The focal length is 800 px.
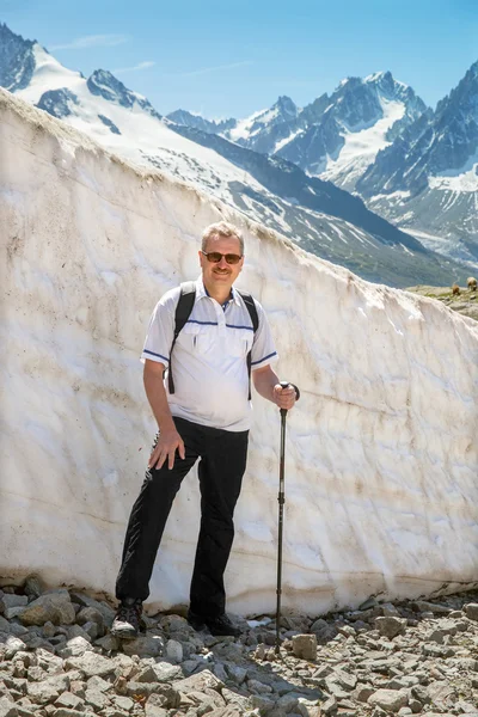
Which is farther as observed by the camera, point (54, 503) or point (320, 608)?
point (320, 608)

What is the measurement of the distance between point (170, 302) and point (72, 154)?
2914 millimetres

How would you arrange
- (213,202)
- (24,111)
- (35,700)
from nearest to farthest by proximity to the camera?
(35,700), (24,111), (213,202)

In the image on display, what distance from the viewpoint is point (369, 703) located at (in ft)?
22.2

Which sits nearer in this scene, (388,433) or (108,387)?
(108,387)

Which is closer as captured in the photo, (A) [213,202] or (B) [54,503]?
(B) [54,503]

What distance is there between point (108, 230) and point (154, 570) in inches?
150

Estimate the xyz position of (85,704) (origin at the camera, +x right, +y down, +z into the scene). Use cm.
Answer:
(-107, 242, 562)

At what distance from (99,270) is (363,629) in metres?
5.06

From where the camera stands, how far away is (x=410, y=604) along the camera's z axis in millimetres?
10789

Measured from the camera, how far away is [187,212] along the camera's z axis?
1009cm

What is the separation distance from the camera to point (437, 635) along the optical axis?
29.4ft

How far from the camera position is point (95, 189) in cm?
913

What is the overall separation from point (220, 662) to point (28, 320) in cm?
385

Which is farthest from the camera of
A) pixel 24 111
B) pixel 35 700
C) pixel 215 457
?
pixel 24 111

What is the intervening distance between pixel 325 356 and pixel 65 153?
4.53 meters

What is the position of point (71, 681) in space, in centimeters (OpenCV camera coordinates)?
(-122, 235, 584)

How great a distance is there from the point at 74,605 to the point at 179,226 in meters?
4.80

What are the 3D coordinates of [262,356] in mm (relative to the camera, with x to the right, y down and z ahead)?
(224, -17, 7730)

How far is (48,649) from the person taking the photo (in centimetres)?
627

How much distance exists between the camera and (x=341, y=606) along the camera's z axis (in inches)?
398

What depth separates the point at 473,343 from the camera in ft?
45.7

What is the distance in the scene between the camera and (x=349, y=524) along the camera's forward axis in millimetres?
10664
